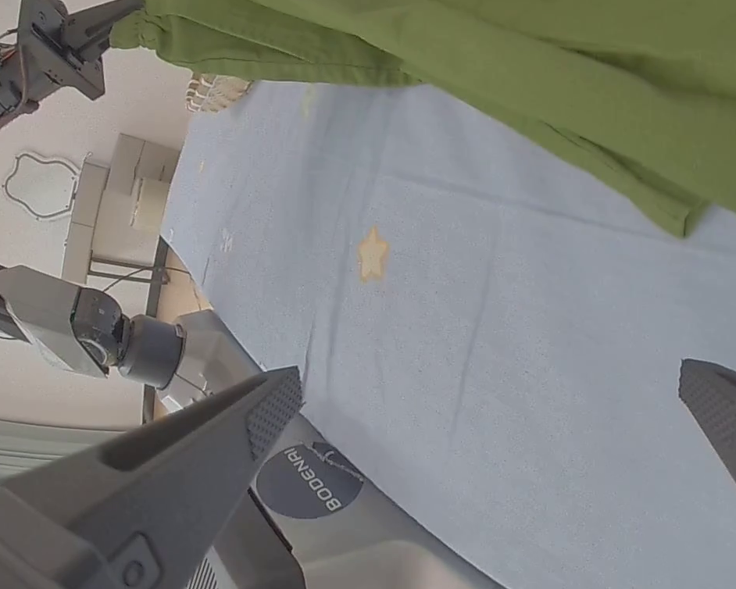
pixel x=234, y=183 or pixel x=585, y=355 farther away:
Pixel x=234, y=183
pixel x=481, y=187/pixel x=148, y=77 farther from lens:
Pixel x=148, y=77
pixel x=683, y=140 distance from lens:
0.09 m
pixel x=235, y=101-pixel x=496, y=240 closer to camera:
Pixel x=496, y=240
d(pixel x=585, y=355, pixel x=235, y=101):
0.66 m
est. distance pixel x=496, y=240 to pixel x=683, y=140:
0.12 m
pixel x=234, y=183 distance from pixel x=148, y=77:
2.71 m
